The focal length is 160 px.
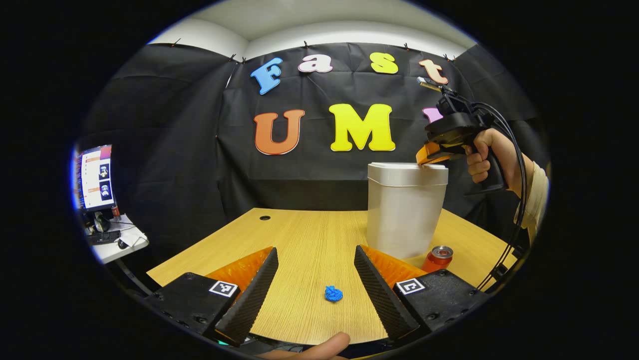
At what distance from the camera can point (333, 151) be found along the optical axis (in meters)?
0.85

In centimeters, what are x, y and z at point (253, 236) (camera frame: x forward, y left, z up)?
(49.1, 22.2, -20.6)

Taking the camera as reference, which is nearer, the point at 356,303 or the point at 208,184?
the point at 356,303

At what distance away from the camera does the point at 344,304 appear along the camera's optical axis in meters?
0.22

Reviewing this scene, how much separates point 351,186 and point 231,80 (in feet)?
3.91

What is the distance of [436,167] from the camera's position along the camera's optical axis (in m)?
0.29

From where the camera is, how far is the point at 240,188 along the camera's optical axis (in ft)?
2.92

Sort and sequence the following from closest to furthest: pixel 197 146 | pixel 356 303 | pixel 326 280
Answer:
pixel 356 303, pixel 326 280, pixel 197 146

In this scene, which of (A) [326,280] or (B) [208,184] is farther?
(B) [208,184]

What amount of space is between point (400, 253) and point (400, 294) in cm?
36.0

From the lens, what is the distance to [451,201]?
72.3cm

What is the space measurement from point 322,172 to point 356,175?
0.612ft

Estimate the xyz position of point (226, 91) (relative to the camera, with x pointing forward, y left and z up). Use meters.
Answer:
(0.804, 0.648, 0.729)

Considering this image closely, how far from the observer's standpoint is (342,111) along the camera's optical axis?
0.82 m

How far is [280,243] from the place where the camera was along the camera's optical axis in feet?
1.51

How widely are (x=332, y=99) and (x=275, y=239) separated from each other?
2.887 ft

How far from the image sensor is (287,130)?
0.85 metres

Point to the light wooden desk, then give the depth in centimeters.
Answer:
(309, 235), 52.4 centimeters

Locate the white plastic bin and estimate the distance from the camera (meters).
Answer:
[405,209], 0.321 meters
